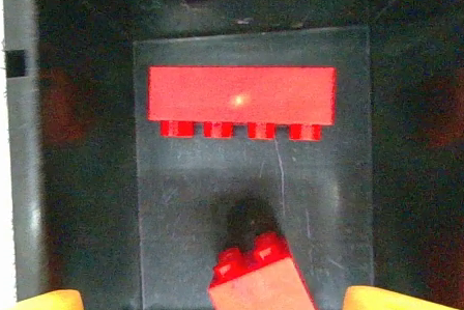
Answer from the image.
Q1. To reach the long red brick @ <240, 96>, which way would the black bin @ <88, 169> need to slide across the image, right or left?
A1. right

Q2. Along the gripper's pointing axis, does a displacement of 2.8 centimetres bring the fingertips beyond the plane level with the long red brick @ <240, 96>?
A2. no

